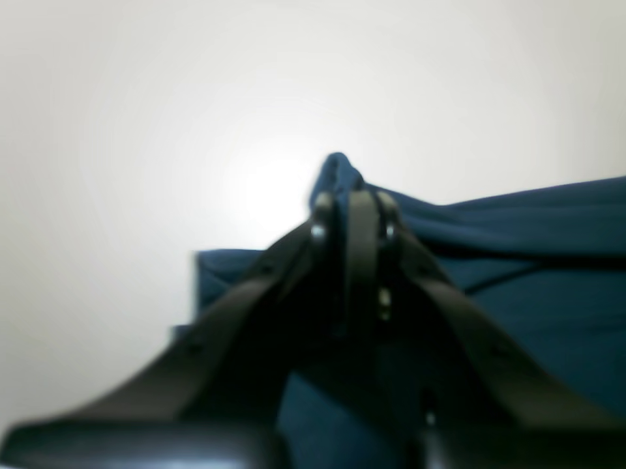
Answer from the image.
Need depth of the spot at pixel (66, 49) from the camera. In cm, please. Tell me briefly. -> The spot at pixel (66, 49) has a depth from the camera of 29.7 cm.
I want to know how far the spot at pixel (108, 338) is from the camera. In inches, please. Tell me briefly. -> From where the picture was taken, the spot at pixel (108, 338) is about 8.6 in away.
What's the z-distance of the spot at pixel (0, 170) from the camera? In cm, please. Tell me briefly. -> The camera is separated from the spot at pixel (0, 170) by 26.6 cm.
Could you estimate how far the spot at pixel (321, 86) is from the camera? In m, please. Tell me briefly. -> Along the camera's viewing axis, the spot at pixel (321, 86) is 0.253 m out.
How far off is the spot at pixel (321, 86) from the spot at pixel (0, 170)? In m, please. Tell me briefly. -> The distance from the spot at pixel (0, 170) to the spot at pixel (321, 86) is 0.232 m.
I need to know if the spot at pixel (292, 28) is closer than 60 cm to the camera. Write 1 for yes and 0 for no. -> 1
